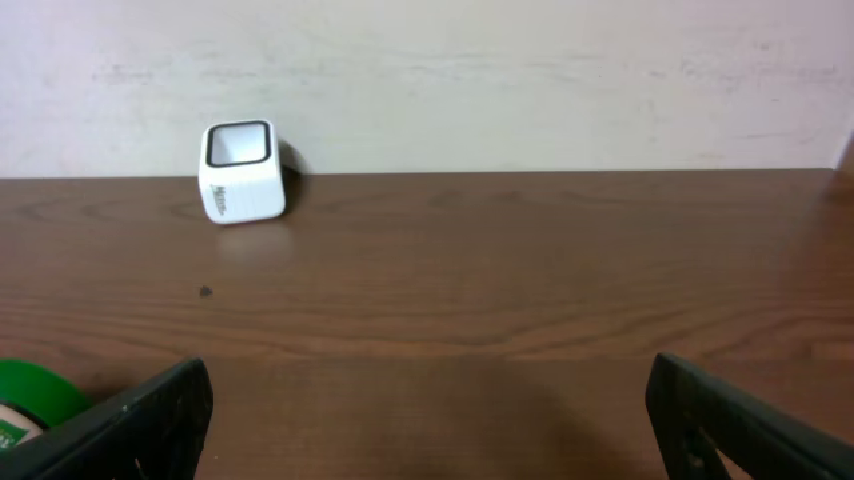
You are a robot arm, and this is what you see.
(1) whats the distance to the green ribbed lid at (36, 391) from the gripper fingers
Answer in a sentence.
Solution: Distance from the claw tips to the green ribbed lid at (36, 391) is estimated at 252 mm.
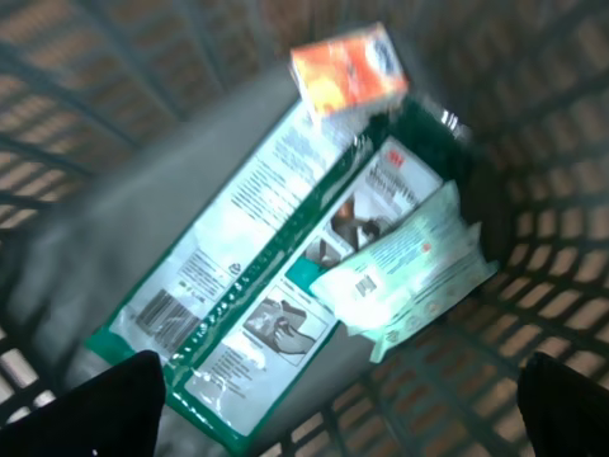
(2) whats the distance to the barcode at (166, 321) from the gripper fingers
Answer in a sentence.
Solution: Distance from the claw tips to the barcode at (166, 321) is estimated at 229 mm.
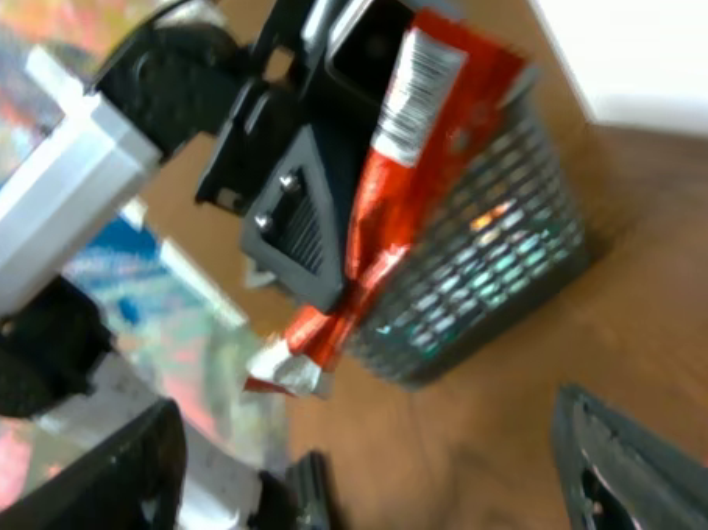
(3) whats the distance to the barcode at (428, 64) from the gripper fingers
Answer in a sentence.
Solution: Distance from the claw tips to the barcode at (428, 64) is estimated at 89 mm.
